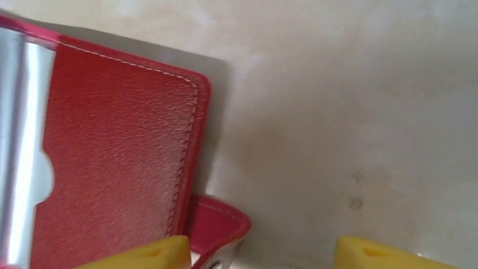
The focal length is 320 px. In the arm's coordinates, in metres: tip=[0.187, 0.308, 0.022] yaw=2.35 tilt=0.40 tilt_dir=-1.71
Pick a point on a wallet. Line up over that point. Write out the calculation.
Wallet: pixel (125, 118)
Where the gripper would land: (273, 230)
Gap right in the image ≈ -0.050 m
Gap up in the image ≈ 0.037 m
Image right, in the arm's axes = (cos(yaw), sin(yaw)) = (cos(2.35), sin(2.35)) = (-0.703, 0.711)
Image up, in the arm's axes = (-sin(yaw), cos(yaw)) = (-0.711, -0.703)
Move = gap right * image right + gap up * image up = -0.050 * (-0.703, 0.711) + 0.037 * (-0.711, -0.703) = (0.009, -0.062) m
New position = tip + move = (0.187, 0.308) + (0.009, -0.062) = (0.196, 0.246) m
Distance to move = sqrt(0.009^2 + (-0.062)^2) = 0.063 m
Already lined up (within 0.02 m)? 0.063 >= 0.02, so no
